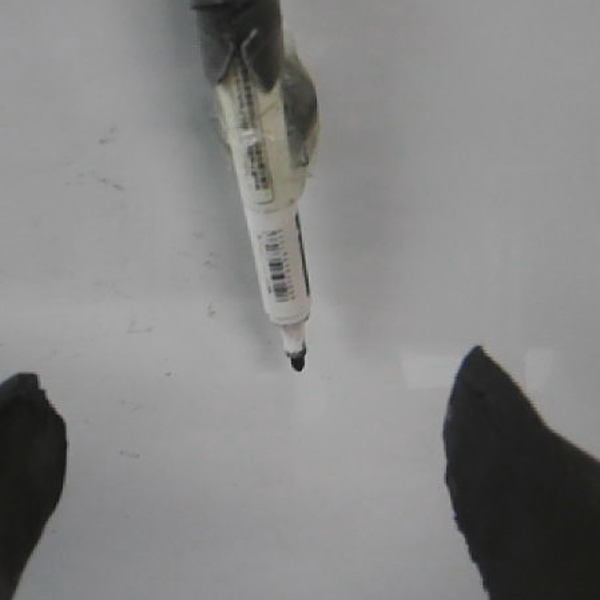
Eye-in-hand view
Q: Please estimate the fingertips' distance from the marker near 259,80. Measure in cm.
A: Close to 8.8 centimeters.
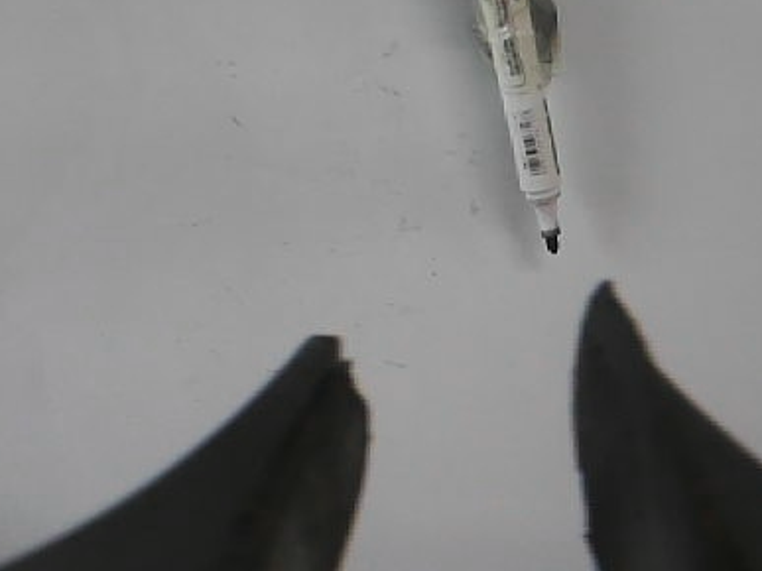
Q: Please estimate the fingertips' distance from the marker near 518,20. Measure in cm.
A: Close to 21.8 centimeters.
